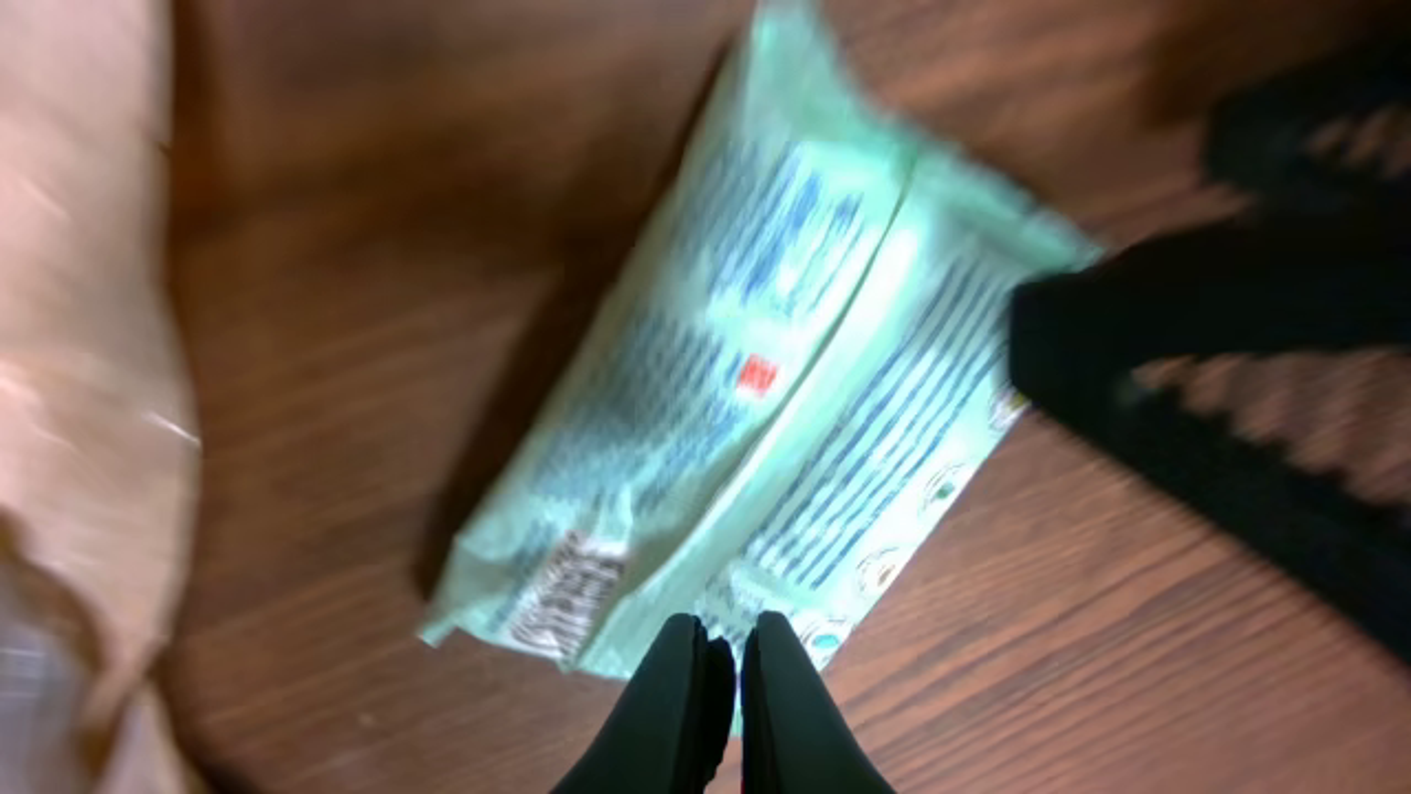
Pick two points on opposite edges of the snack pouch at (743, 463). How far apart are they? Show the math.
True size ~ 11.2 cm
Opposite edges: (624, 675), (927, 140)
Size in the image = sqrt((927 - 624)**2 + (675 - 140)**2) = 615 px
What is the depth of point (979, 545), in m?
0.171
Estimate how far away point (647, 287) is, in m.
0.109
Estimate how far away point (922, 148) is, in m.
0.105
